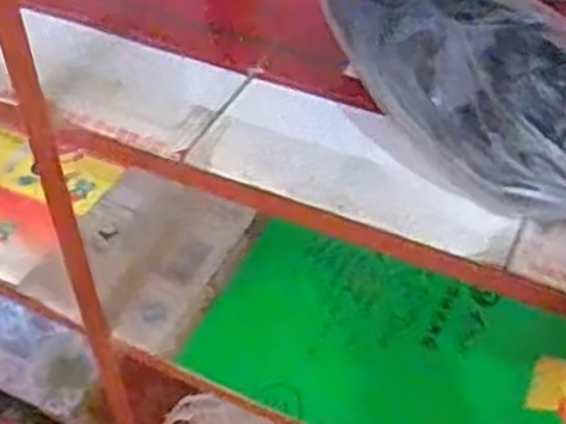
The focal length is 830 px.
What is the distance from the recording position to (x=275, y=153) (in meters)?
0.627

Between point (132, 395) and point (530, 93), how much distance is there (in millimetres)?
728

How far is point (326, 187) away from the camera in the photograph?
1.976ft

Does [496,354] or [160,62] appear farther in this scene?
[496,354]

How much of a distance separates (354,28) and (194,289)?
0.391 metres

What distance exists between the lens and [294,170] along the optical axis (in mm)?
615

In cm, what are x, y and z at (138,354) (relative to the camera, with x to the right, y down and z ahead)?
(-14.6, 14.2, 86.0)

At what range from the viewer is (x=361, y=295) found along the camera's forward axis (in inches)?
35.65

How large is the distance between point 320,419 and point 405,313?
14.1 cm

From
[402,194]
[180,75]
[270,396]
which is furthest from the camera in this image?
[270,396]

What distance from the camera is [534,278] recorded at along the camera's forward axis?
20.88 inches

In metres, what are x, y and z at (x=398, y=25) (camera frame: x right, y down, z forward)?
(0.082, -0.132, 0.585)

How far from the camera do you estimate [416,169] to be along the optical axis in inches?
23.73

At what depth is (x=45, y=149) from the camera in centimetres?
68.2

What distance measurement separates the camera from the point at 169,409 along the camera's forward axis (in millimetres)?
1076

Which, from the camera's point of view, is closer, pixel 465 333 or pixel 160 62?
pixel 160 62

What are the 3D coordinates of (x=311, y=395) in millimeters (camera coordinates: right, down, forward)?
(27, 177, 846)

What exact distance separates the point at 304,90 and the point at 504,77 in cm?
19.3

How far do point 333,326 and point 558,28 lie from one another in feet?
1.427

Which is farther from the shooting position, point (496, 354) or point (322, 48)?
point (496, 354)

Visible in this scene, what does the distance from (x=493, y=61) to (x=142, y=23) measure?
35.8cm

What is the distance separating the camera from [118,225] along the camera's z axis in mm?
974

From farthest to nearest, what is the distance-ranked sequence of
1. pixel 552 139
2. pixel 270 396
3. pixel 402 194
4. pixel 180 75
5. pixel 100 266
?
pixel 100 266
pixel 270 396
pixel 180 75
pixel 402 194
pixel 552 139
